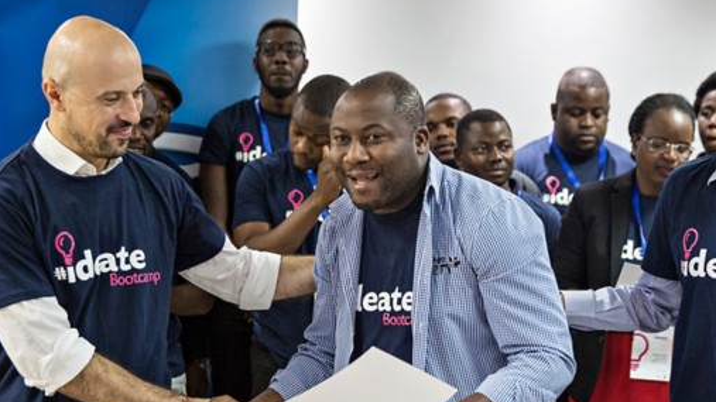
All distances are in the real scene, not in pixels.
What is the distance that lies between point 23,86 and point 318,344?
2.60 meters

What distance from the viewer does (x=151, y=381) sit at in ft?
8.29

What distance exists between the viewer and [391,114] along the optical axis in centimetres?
238

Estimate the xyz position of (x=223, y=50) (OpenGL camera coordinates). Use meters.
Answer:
(-0.62, 0.70, -4.92)

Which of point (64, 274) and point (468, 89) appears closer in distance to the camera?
point (64, 274)

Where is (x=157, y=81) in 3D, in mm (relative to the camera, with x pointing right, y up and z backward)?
(-856, 511, -4533)

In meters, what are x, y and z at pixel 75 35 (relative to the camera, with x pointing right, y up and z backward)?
(-0.66, 0.39, -2.49)

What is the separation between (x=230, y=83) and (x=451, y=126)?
3.42ft

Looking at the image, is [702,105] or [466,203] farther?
[702,105]

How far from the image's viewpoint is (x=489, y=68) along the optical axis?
6.08m

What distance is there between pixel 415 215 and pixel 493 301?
0.95 ft

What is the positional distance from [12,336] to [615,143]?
410 cm

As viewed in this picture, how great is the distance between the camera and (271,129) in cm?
458

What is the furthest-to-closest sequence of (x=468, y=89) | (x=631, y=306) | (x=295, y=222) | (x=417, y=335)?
1. (x=468, y=89)
2. (x=295, y=222)
3. (x=631, y=306)
4. (x=417, y=335)

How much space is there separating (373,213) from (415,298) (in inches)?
10.6

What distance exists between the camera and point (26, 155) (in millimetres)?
2466

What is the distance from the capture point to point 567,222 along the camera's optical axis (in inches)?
151

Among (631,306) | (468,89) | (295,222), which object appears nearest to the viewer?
(631,306)

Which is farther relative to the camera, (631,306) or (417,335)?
(631,306)

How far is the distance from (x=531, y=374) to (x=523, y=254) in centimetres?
27

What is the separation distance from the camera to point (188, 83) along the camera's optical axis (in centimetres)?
488

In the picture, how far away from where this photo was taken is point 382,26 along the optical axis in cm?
609

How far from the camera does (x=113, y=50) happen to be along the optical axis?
249 cm
